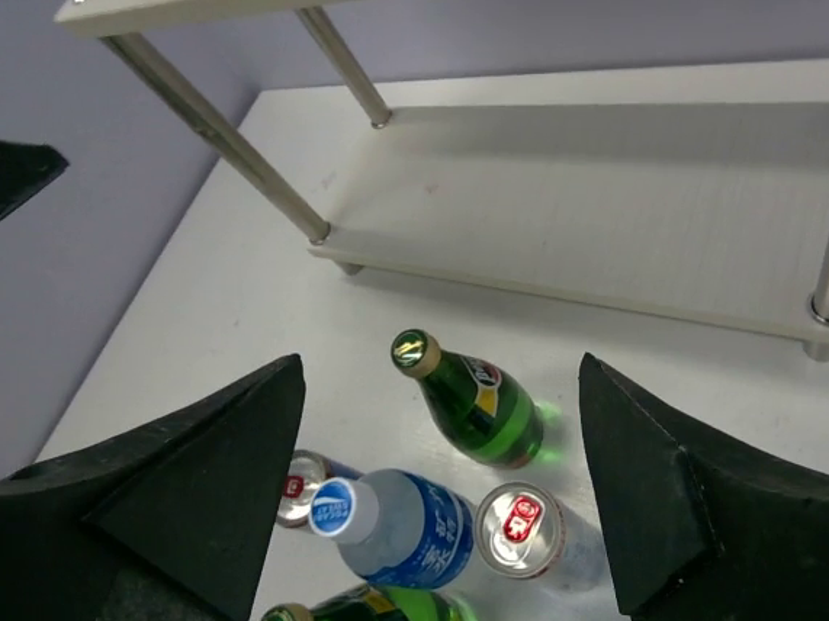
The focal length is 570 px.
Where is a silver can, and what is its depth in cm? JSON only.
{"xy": [532, 537], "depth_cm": 31.1}
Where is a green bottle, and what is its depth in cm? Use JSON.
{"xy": [368, 617], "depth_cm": 33.6}
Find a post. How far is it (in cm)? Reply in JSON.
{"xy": [349, 73], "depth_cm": 59.8}
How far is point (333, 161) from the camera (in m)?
0.764
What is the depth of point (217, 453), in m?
0.098
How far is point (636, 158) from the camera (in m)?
0.487
